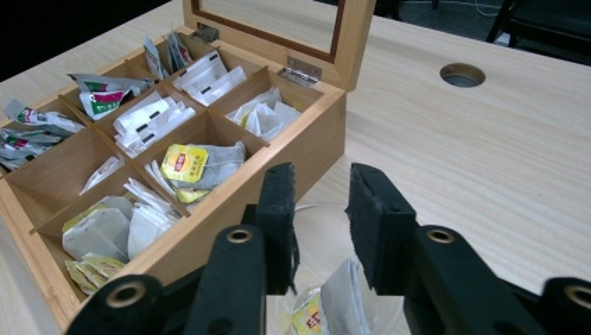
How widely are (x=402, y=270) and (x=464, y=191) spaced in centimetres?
21.4

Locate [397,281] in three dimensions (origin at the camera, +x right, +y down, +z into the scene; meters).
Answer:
(0.027, 0.029, 0.078)

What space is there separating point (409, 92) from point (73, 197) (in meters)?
0.354

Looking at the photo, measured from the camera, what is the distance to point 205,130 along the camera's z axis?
0.251 meters

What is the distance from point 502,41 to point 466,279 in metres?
1.727

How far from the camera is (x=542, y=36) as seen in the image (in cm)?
81.9

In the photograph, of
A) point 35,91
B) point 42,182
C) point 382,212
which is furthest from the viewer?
point 35,91

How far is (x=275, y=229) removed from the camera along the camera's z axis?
0.074 m

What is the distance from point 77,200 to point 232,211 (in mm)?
102

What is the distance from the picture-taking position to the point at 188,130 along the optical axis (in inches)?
9.40

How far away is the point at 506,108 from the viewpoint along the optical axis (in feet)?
1.033

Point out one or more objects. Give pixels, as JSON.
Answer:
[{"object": "tea bag", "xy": [342, 293]}]

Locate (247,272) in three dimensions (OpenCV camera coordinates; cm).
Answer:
(-0.9, 2.0, 5.8)

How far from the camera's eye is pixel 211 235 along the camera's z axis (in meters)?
0.192

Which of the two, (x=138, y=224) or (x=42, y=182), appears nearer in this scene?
(x=138, y=224)

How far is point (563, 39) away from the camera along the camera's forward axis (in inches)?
31.05

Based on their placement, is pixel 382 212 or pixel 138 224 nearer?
pixel 382 212

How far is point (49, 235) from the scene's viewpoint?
0.625ft
